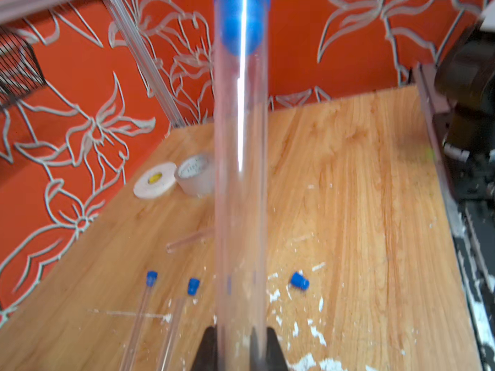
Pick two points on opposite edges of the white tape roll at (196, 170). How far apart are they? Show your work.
Physical span ≈ 9.0 cm
Edge pixels: (194, 156), (196, 195)
Span in pixels = sqrt((196 - 194)^2 + (195 - 156)^2) = 39 px
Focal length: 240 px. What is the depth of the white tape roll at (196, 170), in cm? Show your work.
Distance = focal length * physical span / span in pixels = 240 * 9.0 / 39 = 55.4 cm
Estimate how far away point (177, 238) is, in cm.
44.4
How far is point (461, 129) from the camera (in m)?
0.32
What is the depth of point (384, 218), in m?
0.33
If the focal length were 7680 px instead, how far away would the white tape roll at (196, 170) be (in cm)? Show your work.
Distance = focal length * physical span / span in pixels = 7680 * 9.0 / 39 = 1772.3 cm
